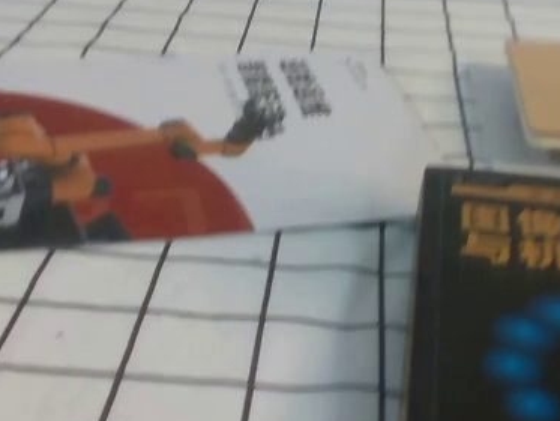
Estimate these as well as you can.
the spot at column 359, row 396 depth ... 32.6cm
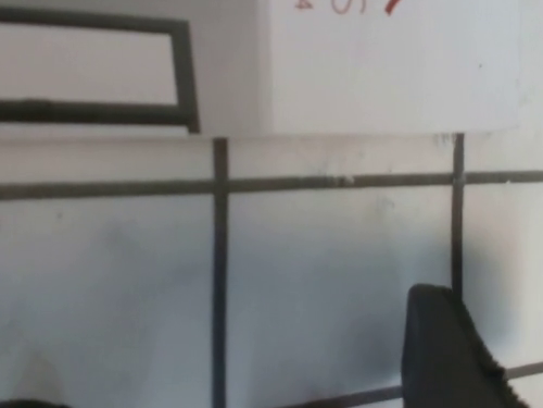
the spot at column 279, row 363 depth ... 12.3cm
